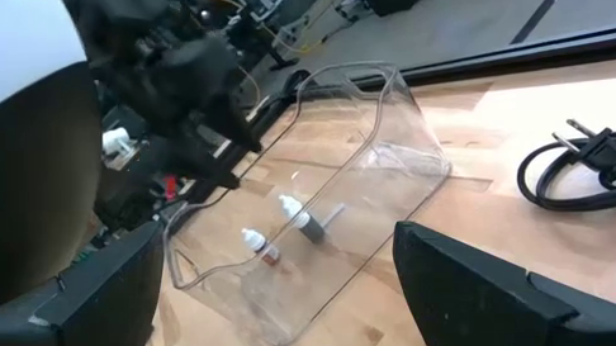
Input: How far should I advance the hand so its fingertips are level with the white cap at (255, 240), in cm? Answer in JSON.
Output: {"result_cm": 29.6}
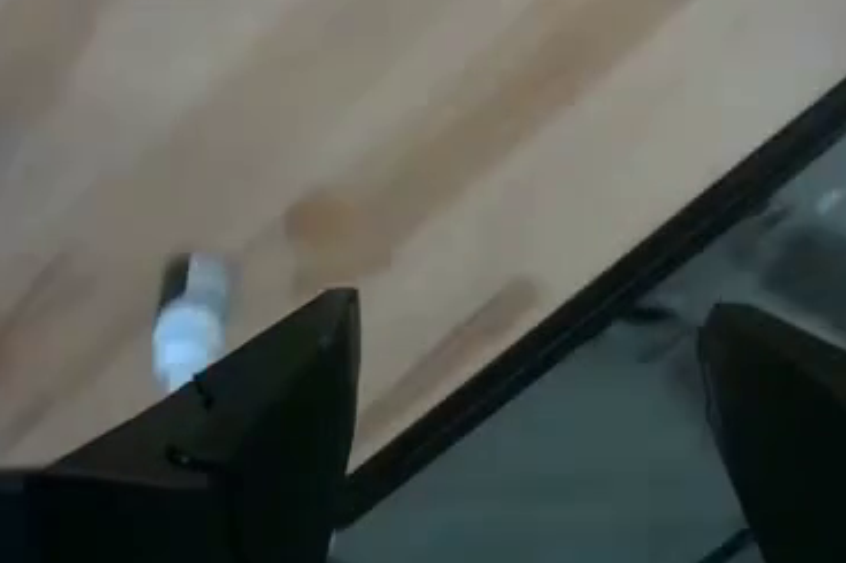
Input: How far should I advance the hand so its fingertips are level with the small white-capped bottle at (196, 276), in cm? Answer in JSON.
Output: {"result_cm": 10.3}
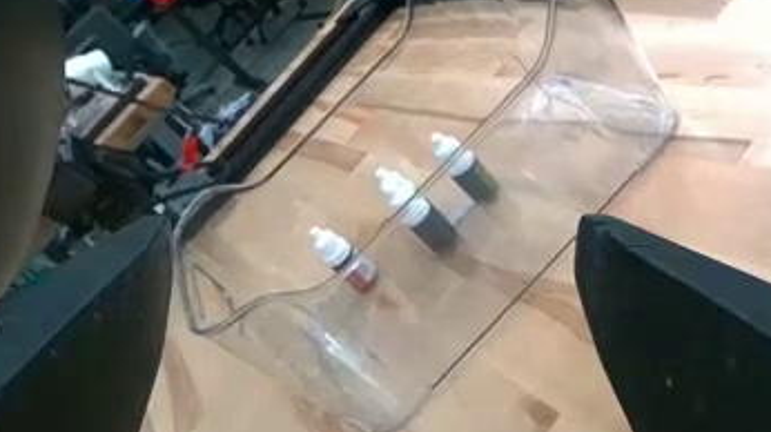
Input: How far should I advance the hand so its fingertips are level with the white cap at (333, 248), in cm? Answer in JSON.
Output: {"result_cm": 29.6}
